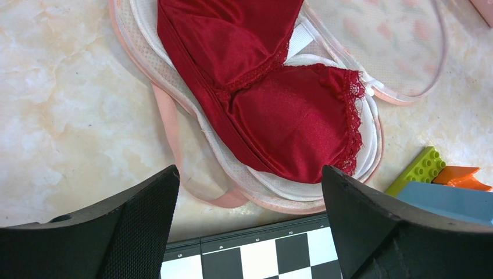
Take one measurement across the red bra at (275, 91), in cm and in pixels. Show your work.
Actual span ≈ 17.3 cm
Opposite edges: (192, 91), (364, 91)
Span in the image = 364 - 192 = 172 px
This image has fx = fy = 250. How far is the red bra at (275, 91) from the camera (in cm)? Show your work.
Depth = focal length * actual span / span in the image = 250 * 17.3 / 172 = 25.1 cm
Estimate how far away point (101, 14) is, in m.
0.234
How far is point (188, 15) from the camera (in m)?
0.223
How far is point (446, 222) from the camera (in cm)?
6.8
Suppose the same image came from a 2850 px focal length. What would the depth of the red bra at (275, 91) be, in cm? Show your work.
Depth = focal length * actual span / span in the image = 2850 * 17.3 / 172 = 286.7 cm
